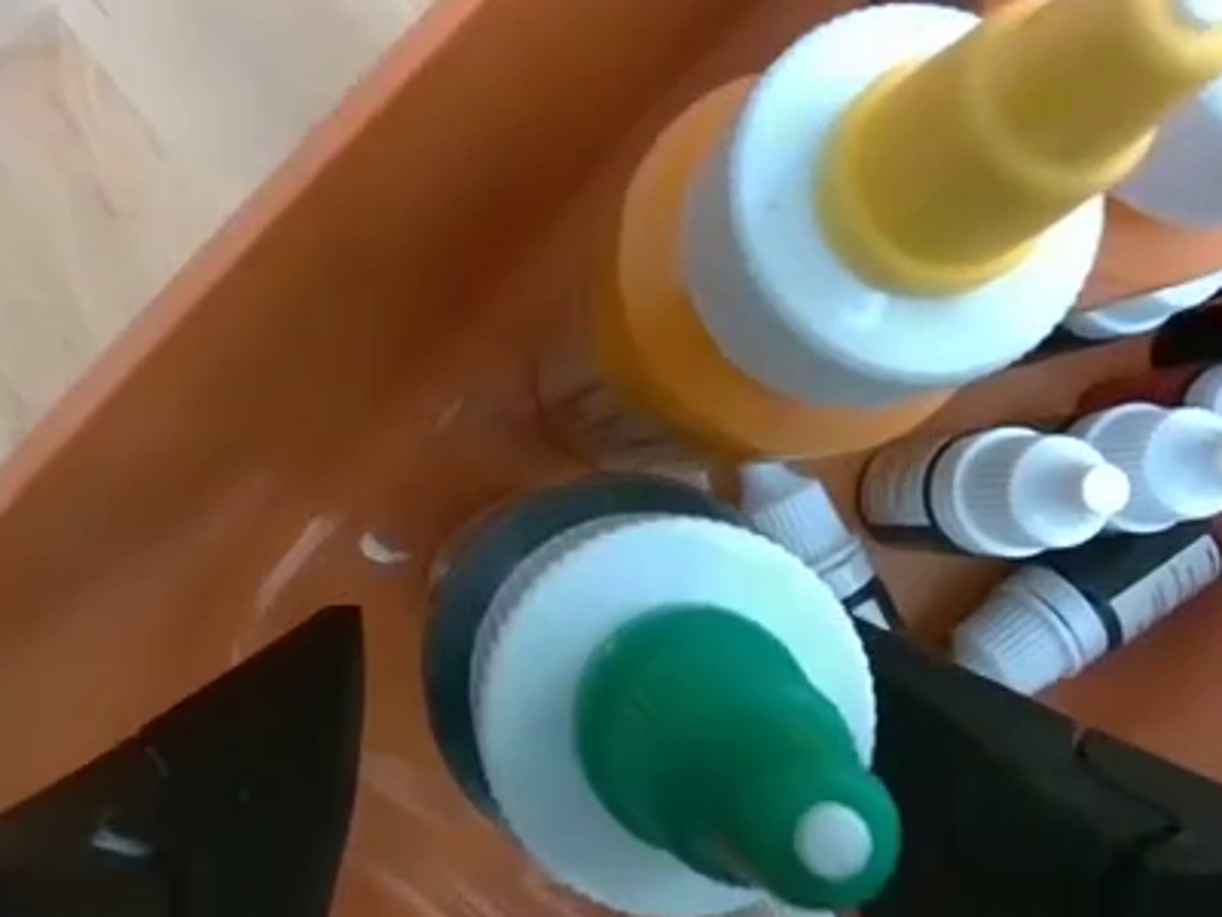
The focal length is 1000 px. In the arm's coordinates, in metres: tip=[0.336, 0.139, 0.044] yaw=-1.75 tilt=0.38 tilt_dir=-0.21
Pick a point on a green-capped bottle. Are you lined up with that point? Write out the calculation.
Green-capped bottle: at (679, 725)
Going straight down, the gripper lands at: (602, 660)
Gap right in the image ≈ -0.003 m
Gap up in the image ≈ 0.005 m (as if seen from straight overhead; perspective puts the point's pixel below the landing spot)
Image right, in the arm's axes = (cos(yaw), sin(yaw)) = (cos(-1.75), sin(-1.75)) = (-0.178, -0.984)
Image up, in the arm's axes = (-sin(yaw), cos(yaw)) = (0.984, -0.178)
Move = gap right * image right + gap up * image up = -0.003 * (-0.178, -0.984) + 0.005 * (0.984, -0.178) = (0.005, 0.002) m
Goal = tip + move = (0.336, 0.139) + (0.005, 0.002) = (0.341, 0.141) m
Distance to move = sqrt(0.005^2 + 0.002^2) = 0.005 m
Lined up (within 0.02 m)? 0.005 < 0.02, so yes
